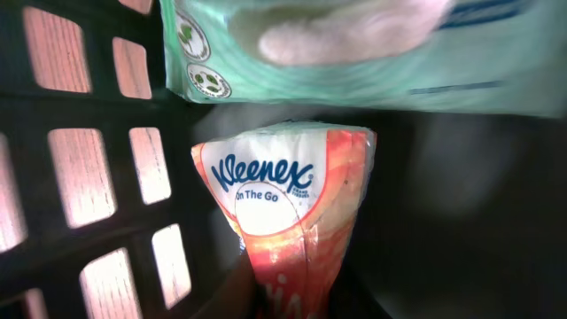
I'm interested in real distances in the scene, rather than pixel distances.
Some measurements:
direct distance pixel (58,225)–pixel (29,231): 0.2 inches.
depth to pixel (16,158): 2.5 inches.
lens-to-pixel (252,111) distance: 4.3 inches.
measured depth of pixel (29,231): 2.5 inches.
